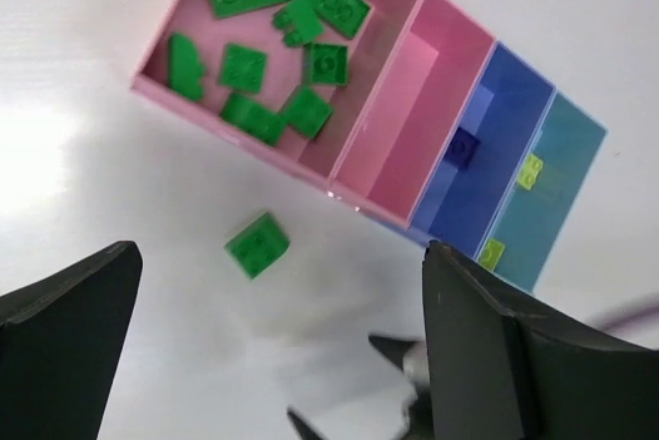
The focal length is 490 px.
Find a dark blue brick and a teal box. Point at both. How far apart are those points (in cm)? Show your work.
Dark blue brick: at (461, 147), depth ~ 45.6 cm
Teal box: at (565, 153), depth ~ 46.2 cm
Difference across the image ~ 10.1 cm
Depth difference = 46.2 - 45.6 = 0.6 cm
Total distance = sqrt(difference across the image**2 + depth difference**2) = sqrt(10.1**2 + 0.6**2) = 10.1 cm
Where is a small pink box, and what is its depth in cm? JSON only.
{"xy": [424, 103], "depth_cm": 42.9}
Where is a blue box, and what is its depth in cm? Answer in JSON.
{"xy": [503, 109], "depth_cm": 45.1}
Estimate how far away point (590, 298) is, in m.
0.555
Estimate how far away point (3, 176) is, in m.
0.344
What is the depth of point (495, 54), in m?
0.402
